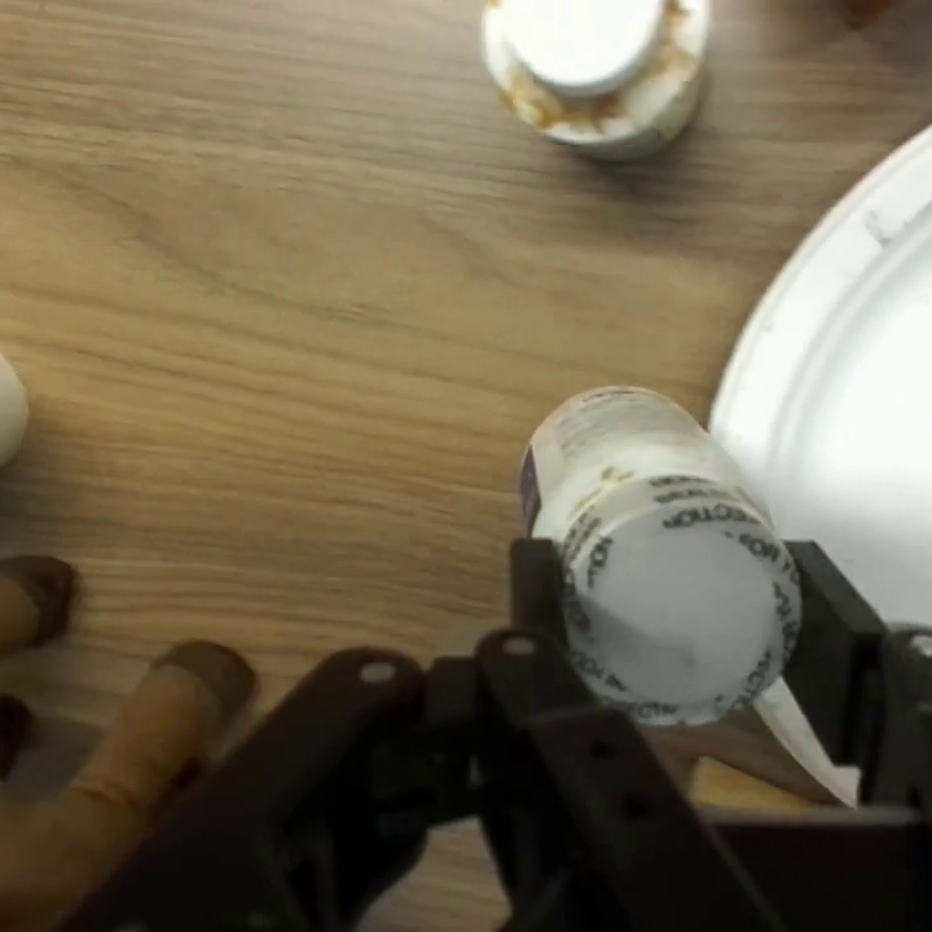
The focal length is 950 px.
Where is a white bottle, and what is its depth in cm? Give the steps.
Location: (684, 597)
Edge pixels: (565, 584), (765, 517)
Size in pixels = √((765 - 565)² + (584 - 517)²) = 211 px
True size ≈ 3.3 cm
Depth = focal length × true size / size in pixels = 950 × 3.3 / 211 = 14.9 cm
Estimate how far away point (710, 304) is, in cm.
25.3
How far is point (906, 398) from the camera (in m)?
0.248
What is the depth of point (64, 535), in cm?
31.4
